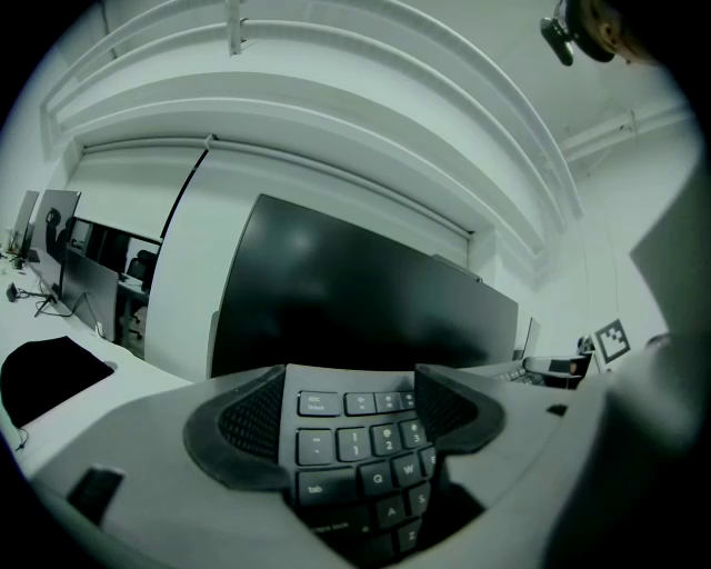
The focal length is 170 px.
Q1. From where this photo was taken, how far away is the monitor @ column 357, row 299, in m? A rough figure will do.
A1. 0.16

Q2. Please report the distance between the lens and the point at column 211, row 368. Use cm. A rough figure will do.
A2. 11

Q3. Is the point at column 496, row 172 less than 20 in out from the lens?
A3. no

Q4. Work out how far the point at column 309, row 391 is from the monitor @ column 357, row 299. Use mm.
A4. 98

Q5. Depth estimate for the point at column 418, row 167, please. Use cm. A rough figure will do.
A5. 72

